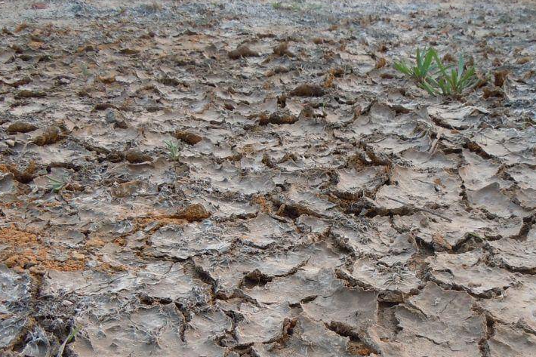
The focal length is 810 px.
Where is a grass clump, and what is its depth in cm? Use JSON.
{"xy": [438, 73], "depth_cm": 123.6}
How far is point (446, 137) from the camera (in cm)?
108.3
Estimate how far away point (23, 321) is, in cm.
75.8
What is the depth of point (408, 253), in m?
0.881
